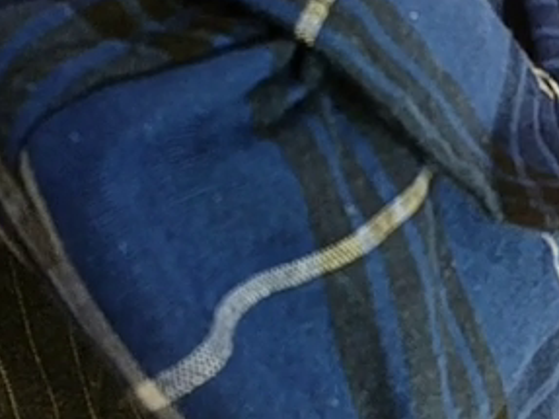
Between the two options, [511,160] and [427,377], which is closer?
[427,377]

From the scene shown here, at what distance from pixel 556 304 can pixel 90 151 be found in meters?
0.102

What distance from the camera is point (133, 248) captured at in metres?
0.079

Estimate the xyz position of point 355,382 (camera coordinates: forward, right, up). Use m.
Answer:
(0.095, 0.011, -0.026)

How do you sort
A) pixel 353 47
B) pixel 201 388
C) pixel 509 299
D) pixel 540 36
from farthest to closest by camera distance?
1. pixel 540 36
2. pixel 509 299
3. pixel 353 47
4. pixel 201 388

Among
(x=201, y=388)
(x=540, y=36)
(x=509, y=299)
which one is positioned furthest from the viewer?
(x=540, y=36)

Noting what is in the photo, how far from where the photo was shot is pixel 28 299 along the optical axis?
0.593 feet

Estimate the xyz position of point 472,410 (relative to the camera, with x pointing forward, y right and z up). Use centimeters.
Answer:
(11.0, 3.4, -3.6)

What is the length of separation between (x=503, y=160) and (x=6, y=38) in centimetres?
9.3

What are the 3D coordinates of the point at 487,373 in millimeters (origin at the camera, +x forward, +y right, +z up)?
(115, 38, -31)

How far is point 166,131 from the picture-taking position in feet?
0.279

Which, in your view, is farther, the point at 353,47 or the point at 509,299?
the point at 509,299

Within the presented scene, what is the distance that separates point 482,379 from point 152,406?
0.208 ft

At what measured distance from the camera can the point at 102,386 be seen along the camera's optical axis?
183 millimetres

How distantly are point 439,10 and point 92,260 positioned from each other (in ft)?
0.247

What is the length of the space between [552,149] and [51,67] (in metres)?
0.103

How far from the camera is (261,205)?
93 millimetres

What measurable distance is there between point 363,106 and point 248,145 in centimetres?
2.4

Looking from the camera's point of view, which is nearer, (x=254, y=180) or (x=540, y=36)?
(x=254, y=180)

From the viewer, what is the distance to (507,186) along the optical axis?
124mm

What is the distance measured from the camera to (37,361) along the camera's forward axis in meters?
0.182

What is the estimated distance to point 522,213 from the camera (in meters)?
0.122

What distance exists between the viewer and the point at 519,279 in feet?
0.409
